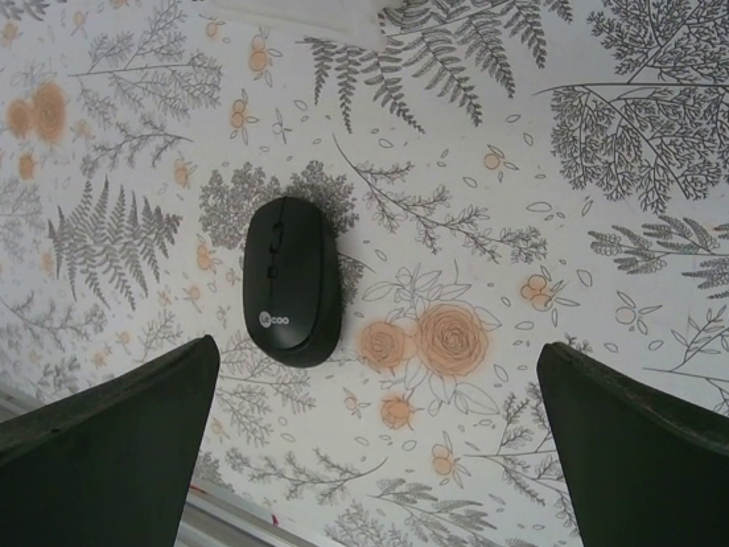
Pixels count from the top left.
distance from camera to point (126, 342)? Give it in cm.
40.5 cm.
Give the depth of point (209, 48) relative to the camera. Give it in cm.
32.9 cm.
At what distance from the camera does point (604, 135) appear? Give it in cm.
22.4 cm.
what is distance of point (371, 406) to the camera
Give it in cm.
30.0 cm.
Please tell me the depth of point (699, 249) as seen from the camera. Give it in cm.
21.1 cm.
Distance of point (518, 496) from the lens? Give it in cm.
26.2 cm.
